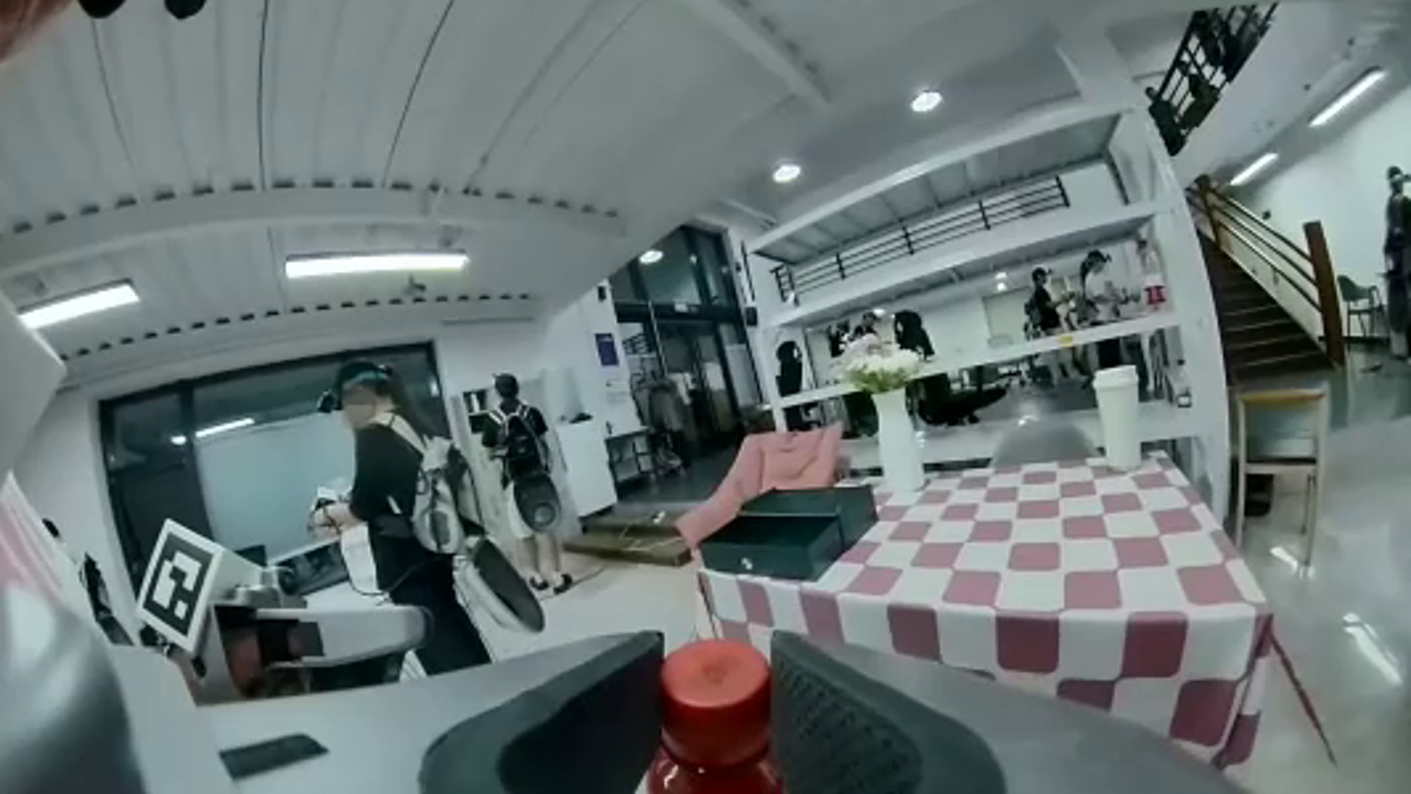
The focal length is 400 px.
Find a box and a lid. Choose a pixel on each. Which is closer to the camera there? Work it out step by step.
Box: pixel (814, 551), depth ≈ 58.3 cm
Lid: pixel (721, 731), depth ≈ 8.8 cm
Depths: 8.8 < 58.3
Closer to the camera: lid
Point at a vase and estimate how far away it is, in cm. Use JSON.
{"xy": [898, 440], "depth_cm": 87.7}
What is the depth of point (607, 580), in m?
3.05
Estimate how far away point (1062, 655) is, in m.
0.32
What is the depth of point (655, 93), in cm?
187.4
